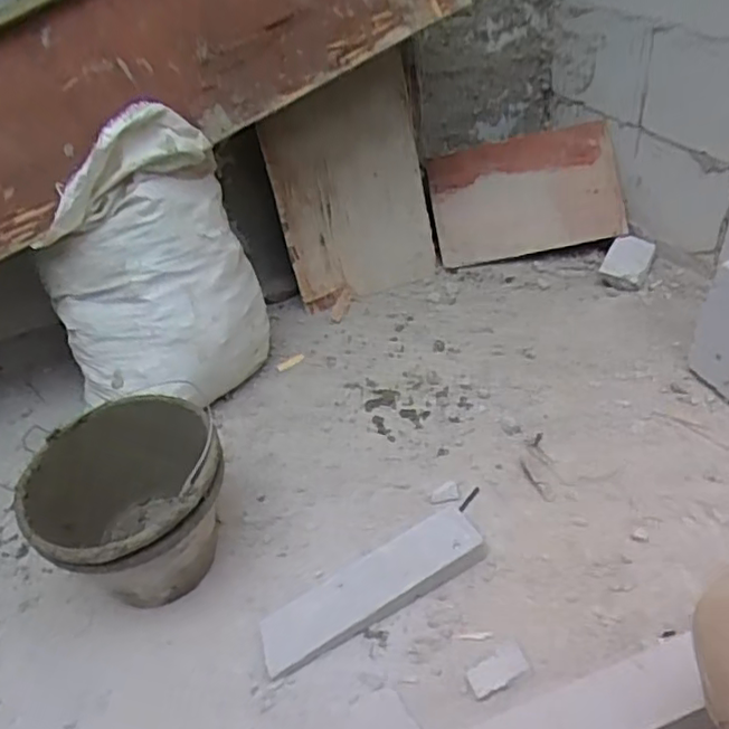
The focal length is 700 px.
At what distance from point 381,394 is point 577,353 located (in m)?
0.36

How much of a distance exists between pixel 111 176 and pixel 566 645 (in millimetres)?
907

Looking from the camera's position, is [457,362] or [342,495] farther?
[457,362]

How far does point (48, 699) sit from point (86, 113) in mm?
844

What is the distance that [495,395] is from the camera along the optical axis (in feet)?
3.89

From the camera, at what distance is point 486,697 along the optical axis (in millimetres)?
805

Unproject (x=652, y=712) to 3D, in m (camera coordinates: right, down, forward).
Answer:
(0.294, 0.356, 0.713)

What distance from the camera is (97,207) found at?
3.486ft

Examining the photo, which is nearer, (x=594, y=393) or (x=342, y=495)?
(x=342, y=495)

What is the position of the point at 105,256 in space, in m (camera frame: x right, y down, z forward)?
(-0.410, -0.171, 1.105)

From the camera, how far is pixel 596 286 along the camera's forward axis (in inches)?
55.31

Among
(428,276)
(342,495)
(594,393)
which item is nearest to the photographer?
(342,495)

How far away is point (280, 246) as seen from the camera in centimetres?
141.3

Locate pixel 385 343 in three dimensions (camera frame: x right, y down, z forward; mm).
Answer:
(40, -40, 1345)

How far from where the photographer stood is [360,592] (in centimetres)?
90.8

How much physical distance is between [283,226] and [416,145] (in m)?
0.37

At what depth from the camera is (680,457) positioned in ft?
3.42

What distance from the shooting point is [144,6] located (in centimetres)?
106.0

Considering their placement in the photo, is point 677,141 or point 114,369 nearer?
point 114,369

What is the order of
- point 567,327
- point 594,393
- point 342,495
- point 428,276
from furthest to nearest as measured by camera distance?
point 428,276
point 567,327
point 594,393
point 342,495

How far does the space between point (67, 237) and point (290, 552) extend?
596mm

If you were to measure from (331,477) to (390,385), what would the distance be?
0.739 feet

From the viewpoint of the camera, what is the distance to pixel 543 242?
1.50 metres
